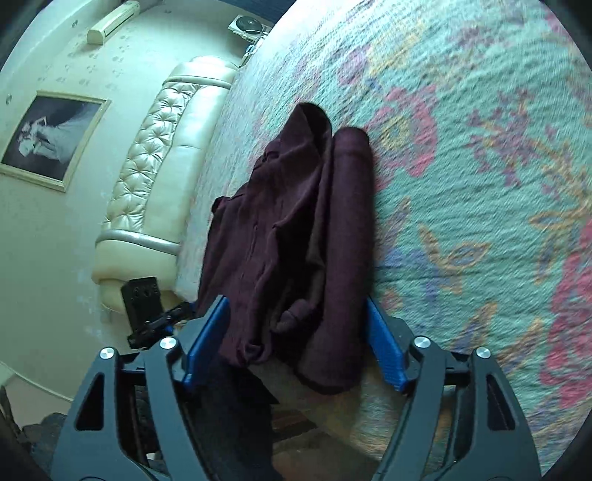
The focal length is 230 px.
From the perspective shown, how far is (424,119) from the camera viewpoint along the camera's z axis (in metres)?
0.101

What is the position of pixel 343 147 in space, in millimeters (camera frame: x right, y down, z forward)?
(30, -59, 129)

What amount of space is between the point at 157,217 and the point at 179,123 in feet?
2.061

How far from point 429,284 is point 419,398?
0.194 feet

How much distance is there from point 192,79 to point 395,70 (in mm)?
1715

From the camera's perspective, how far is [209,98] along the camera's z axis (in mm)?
1241

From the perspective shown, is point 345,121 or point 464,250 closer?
point 464,250

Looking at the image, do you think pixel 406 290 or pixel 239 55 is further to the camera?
pixel 239 55

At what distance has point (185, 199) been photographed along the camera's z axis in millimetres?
1141

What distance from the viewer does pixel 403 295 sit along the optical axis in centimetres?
10.5

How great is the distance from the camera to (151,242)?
1.033 meters

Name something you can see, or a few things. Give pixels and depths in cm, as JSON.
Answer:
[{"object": "cream tufted headboard", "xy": [159, 155], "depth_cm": 111.9}]

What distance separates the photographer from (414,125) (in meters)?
0.108

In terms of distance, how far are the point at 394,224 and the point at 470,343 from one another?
0.241ft

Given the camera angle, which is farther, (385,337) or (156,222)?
(156,222)

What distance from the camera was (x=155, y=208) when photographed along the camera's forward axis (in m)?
1.078

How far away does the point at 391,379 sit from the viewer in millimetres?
68

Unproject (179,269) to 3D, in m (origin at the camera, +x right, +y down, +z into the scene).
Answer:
(-0.560, 0.122, 1.010)
